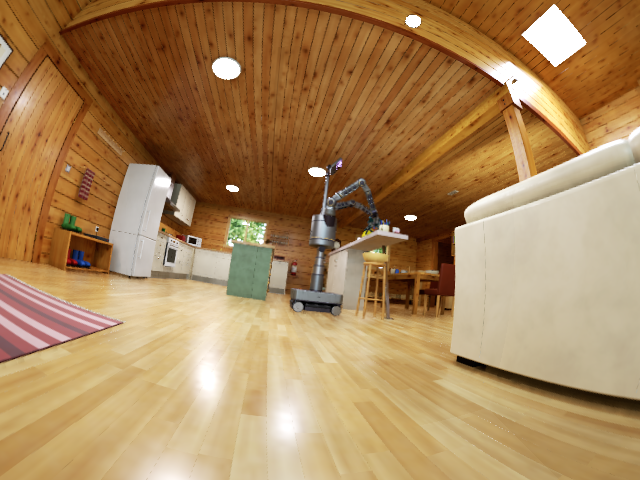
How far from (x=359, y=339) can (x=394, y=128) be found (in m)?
2.46

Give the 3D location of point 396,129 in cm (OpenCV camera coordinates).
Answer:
(95.7, -138.2, 279.0)

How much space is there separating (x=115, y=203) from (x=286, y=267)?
14.681 ft

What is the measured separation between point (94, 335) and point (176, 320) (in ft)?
2.30

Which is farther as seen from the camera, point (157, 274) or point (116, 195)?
point (157, 274)

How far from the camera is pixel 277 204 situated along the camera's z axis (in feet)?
21.25

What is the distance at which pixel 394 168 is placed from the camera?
3.80 meters

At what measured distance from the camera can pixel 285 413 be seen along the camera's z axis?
54.5 centimetres

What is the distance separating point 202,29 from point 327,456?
9.060 feet

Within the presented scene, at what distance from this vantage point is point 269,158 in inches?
156.43

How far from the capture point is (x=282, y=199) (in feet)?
19.79

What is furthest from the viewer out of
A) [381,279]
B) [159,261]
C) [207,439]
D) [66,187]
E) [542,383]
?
[381,279]

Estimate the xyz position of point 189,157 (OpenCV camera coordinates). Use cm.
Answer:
(-245.5, -155.2, 404.3)

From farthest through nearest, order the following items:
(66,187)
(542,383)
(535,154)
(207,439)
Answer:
(535,154)
(66,187)
(542,383)
(207,439)

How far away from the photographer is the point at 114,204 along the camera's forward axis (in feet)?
10.03

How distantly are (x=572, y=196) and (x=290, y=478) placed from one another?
113.1cm

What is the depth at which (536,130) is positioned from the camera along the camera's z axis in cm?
192.5

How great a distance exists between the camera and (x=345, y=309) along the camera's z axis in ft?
13.46

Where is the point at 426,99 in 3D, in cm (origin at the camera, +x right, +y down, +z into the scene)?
(112.2, -148.0, 215.5)

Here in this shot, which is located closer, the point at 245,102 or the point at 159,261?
the point at 245,102

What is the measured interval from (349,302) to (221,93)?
3.70m

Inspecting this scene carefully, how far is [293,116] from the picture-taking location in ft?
9.20
